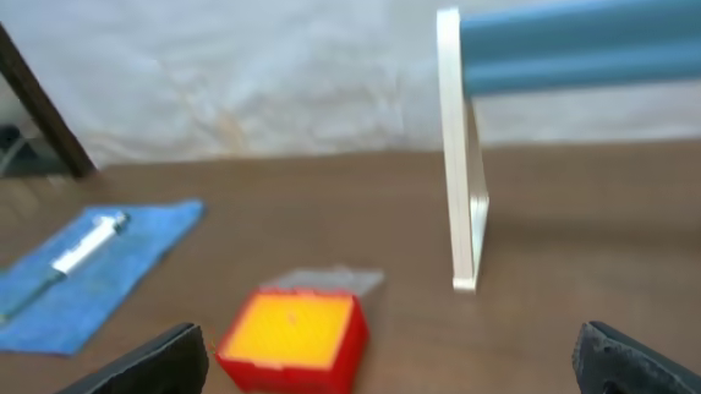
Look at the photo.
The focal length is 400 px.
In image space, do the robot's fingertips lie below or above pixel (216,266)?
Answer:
Below
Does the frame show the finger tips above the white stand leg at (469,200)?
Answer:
No
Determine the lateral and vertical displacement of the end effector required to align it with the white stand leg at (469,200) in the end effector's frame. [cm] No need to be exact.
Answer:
Right 8 centimeters, down 11 centimeters
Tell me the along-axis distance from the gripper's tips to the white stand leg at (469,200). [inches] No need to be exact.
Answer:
11 inches
